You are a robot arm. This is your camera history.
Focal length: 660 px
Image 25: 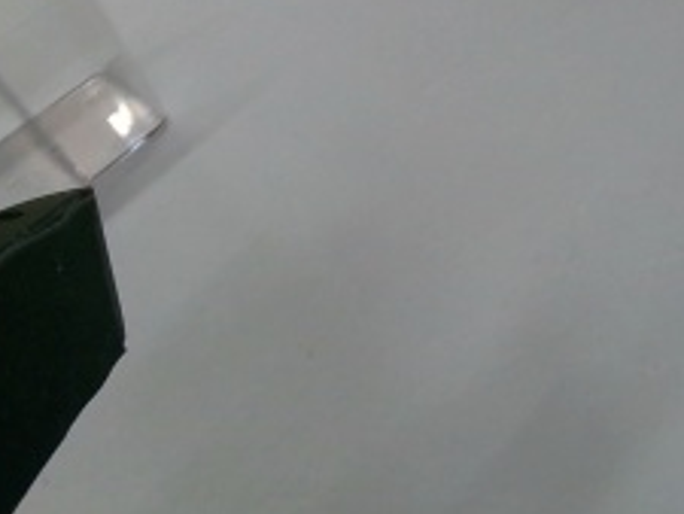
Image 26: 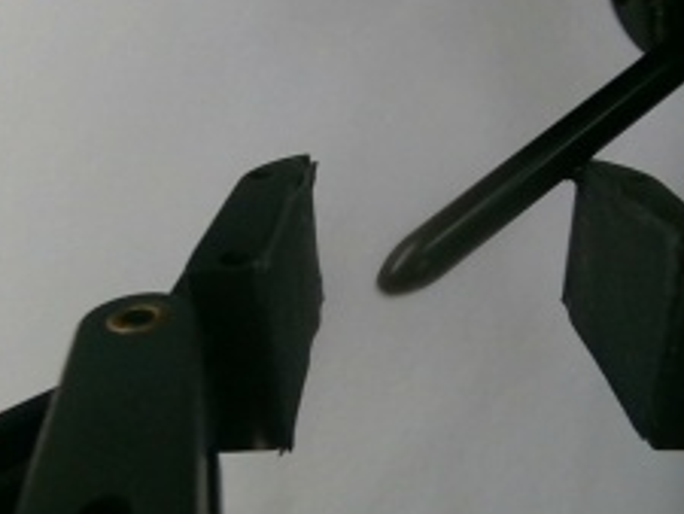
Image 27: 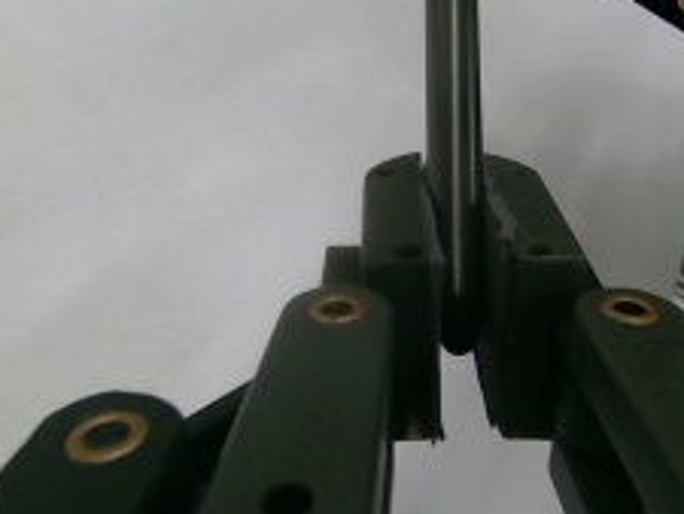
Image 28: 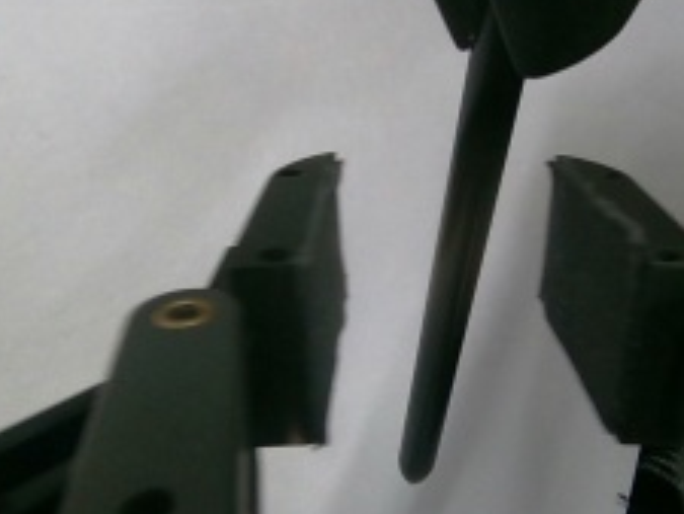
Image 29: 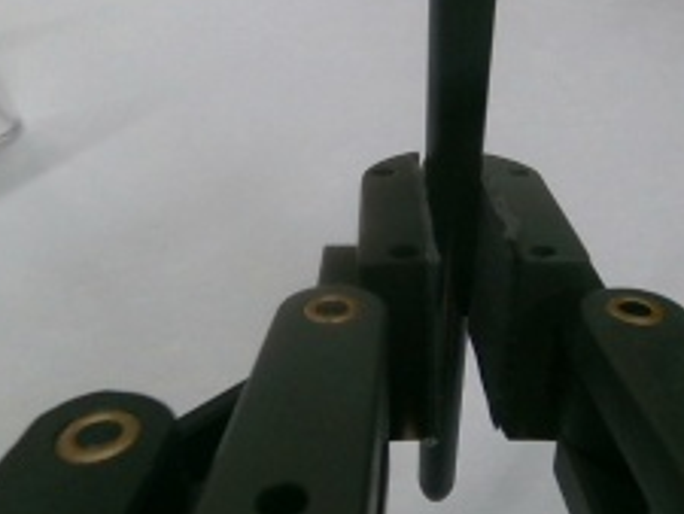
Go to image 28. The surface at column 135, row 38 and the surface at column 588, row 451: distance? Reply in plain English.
Straight-line distance, the surface at column 135, row 38 to the surface at column 588, row 451: 20 centimetres.
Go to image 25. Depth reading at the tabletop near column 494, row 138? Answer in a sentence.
Seen from the camera, the tabletop near column 494, row 138 lies at a depth of 24 centimetres.
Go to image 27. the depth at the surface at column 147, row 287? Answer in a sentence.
Seen from the camera, the surface at column 147, row 287 lies at a depth of 20 centimetres.
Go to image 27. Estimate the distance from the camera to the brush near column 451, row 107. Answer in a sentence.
The camera is separated from the brush near column 451, row 107 by 10 centimetres.
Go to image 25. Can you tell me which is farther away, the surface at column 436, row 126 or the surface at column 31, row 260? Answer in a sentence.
From the camera's viewpoint, the farther of the surface at column 436, row 126 and the surface at column 31, row 260 is the surface at column 436, row 126.
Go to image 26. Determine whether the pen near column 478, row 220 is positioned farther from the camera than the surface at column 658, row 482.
nope
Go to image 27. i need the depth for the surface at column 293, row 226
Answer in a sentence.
The distance between the lens and the surface at column 293, row 226 is 24 centimetres.
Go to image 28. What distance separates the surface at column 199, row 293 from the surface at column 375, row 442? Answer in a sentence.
A straight line from the surface at column 199, row 293 to the surface at column 375, row 442 would be 10 centimetres long.
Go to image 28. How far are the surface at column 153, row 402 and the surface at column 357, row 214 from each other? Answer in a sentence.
Measured in 3D, the distance from the surface at column 153, row 402 to the surface at column 357, row 214 is 15 centimetres.
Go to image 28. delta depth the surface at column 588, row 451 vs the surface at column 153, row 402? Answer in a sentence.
The difference in camera distance, the surface at column 588, row 451 minus the surface at column 153, row 402, is 11 centimetres.
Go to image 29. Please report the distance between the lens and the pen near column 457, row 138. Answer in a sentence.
The pen near column 457, row 138 appears at a camera distance of 10 centimetres.
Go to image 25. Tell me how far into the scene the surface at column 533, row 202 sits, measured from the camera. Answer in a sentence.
From the lens, the surface at column 533, row 202 is about 22 centimetres away.
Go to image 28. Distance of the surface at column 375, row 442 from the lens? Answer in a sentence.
The estimated depth of the surface at column 375, row 442 from the camera is 17 centimetres.
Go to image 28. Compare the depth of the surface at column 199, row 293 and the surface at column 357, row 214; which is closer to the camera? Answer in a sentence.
Between the surface at column 199, row 293 and the surface at column 357, row 214, the one that comes first in depth is the surface at column 199, row 293.
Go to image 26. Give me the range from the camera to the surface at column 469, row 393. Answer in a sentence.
The photo places the surface at column 469, row 393 at a depth of 19 centimetres.
